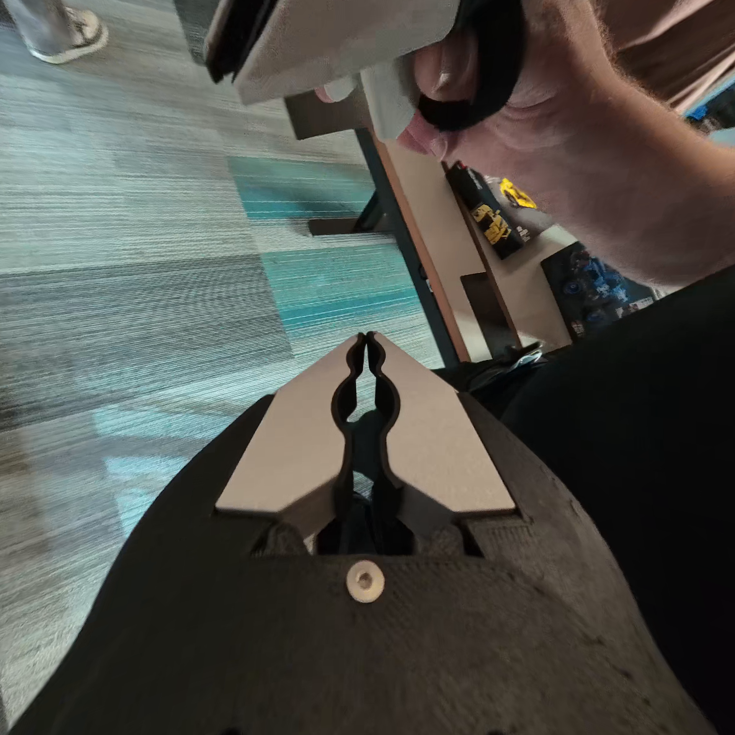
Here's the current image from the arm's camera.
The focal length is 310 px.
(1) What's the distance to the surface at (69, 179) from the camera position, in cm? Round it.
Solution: 104 centimetres.
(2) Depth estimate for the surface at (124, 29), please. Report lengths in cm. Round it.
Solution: 125 centimetres.
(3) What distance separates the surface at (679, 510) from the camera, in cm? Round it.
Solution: 15 centimetres.
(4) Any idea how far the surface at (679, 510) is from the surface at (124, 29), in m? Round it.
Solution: 2.14 metres.
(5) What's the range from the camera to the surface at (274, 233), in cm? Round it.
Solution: 131 centimetres.
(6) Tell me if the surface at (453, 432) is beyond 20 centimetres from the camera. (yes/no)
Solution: No.
